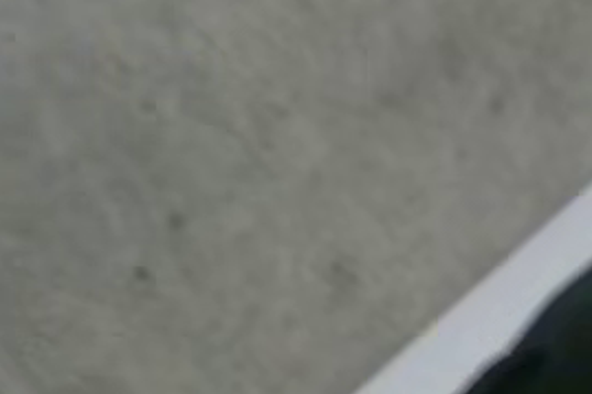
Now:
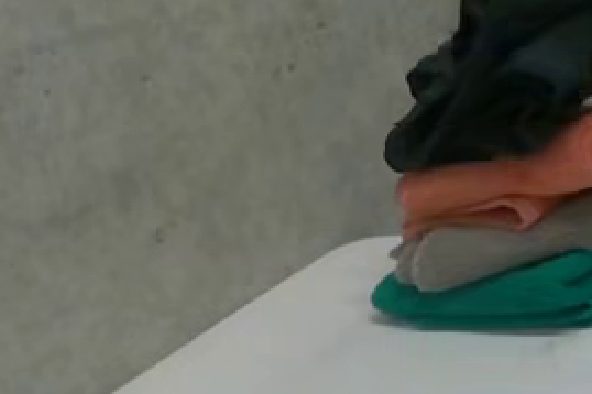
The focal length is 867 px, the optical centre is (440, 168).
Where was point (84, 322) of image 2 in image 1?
[441, 204]
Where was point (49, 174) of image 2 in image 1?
[370, 51]
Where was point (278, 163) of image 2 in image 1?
out of view
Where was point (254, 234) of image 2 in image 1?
out of view
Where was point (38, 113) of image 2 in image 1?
out of view
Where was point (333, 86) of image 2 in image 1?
out of view
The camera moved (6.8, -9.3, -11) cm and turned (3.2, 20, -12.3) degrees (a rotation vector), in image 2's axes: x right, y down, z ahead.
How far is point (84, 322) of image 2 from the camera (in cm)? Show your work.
Same point in image 1: (441, 204)
Lens distortion: small
With the camera's turn undone = (441, 204) rotated by (-3.2, -20, 12.3) degrees = (113, 222)
Shift in y = 222 - 322 = -100 px
Pixels from centre = 222 - 168 = 54 px
Depth = (focal length * move down - pixels from centre * move ahead) / shift = (867 * (-9.3) - 54 * (-11)) / (-100) = (-8063.1 - (-594)) / (-100) = -7469.1 / (-100) = 74.7 cm
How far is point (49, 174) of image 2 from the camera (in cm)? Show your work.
Same point in image 1: (370, 51)
Lens distortion: small
With the camera's turn undone = (370, 51) rotated by (-3.2, -20, 12.3) degrees = (72, 44)
Shift in y = 44 - 174 = -130 px
Pixels from centre = 44 - 168 = -124 px
Depth = (focal length * move down - pixels from centre * move ahead) / shift = (867 * (-9.3) - (-124) * (-11)) / (-130) = (-8063.1 - 1364) / (-130) = -9427.1 / (-130) = 72.5 cm
